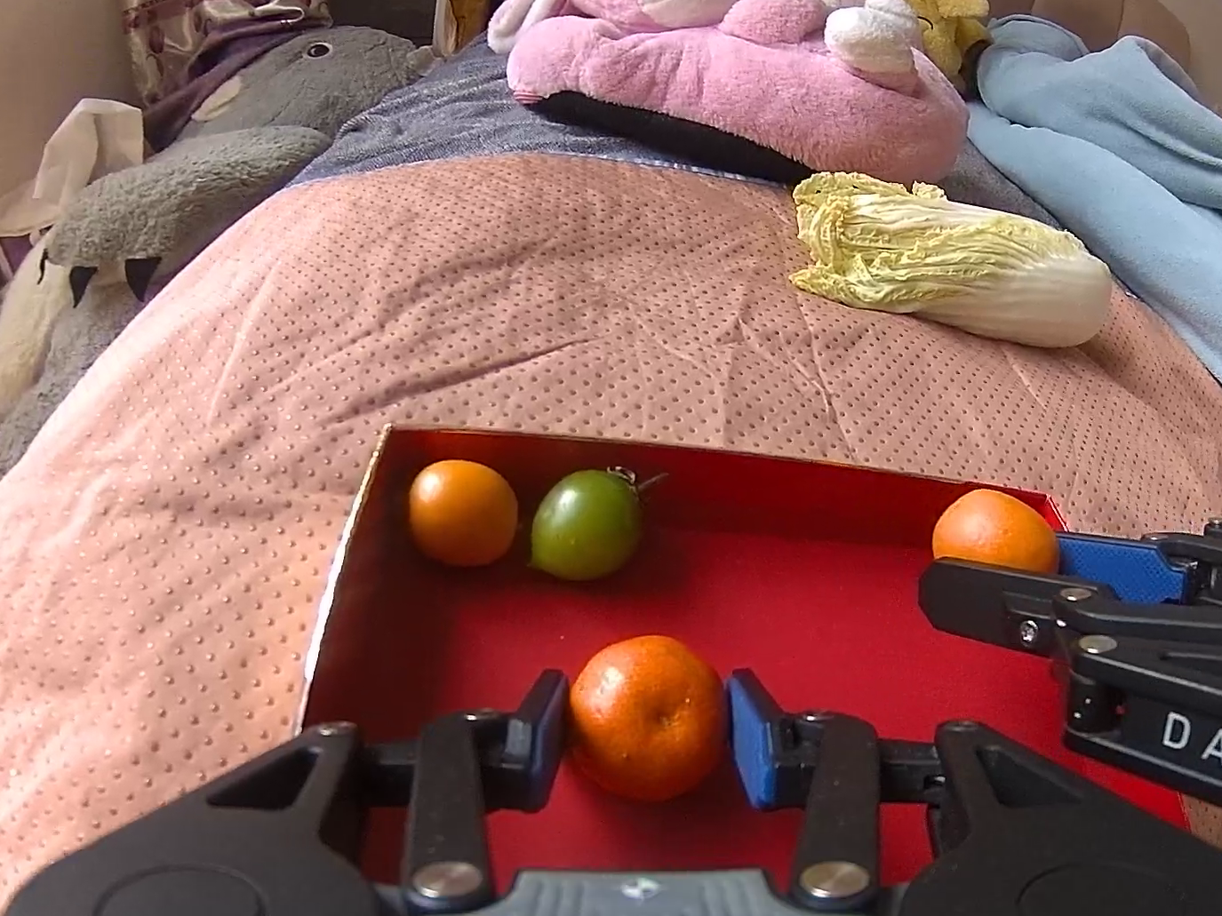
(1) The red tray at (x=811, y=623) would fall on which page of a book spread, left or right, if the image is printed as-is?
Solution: right
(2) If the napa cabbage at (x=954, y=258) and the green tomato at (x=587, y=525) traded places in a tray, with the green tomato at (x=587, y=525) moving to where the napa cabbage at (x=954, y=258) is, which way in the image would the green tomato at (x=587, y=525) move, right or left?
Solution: right
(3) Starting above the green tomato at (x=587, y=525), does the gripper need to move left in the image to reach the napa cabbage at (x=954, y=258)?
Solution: no
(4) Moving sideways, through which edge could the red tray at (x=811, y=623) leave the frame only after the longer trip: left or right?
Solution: left
